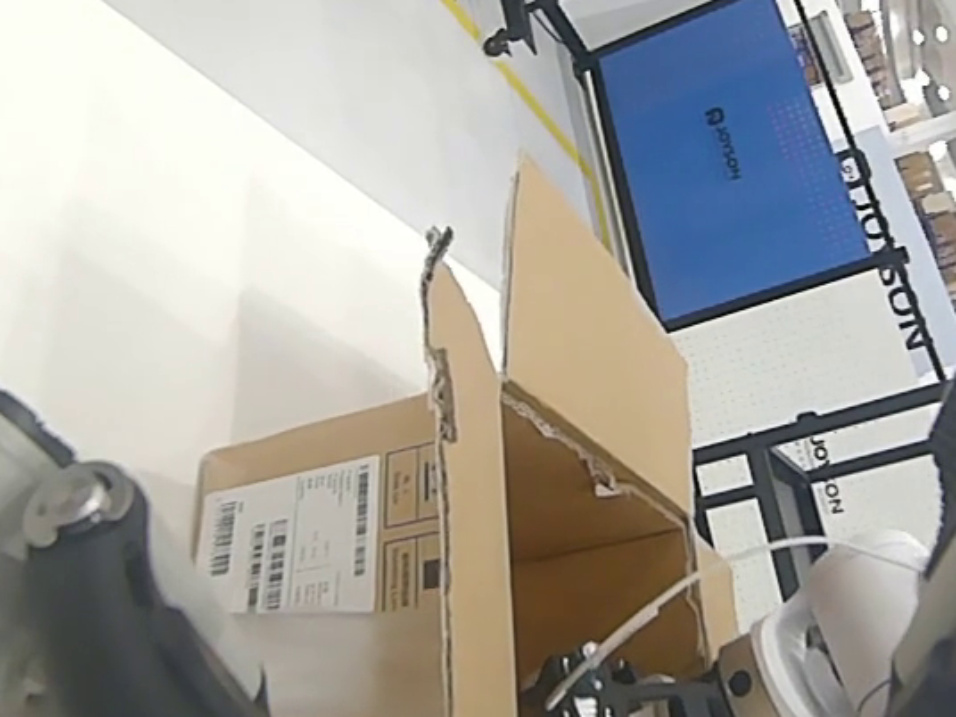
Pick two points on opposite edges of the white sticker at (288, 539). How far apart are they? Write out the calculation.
Actual size ≈ 5.5 cm
Edge pixels: (288, 476), (290, 610)
Size in the image = √((290 − 288)² + (610 − 476)²) = 134 px
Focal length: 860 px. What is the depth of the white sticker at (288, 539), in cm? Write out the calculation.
Distance from the camera = focal length × actual size ÷ size in the image = 860 × 5.5 ÷ 134 = 35.3 cm
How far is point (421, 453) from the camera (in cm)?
33.7
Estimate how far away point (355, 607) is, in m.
0.312
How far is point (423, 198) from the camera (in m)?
2.219
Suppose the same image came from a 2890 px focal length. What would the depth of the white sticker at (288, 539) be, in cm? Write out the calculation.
Distance from the camera = focal length × actual size ÷ size in the image = 2890 × 5.5 ÷ 134 = 118.6 cm
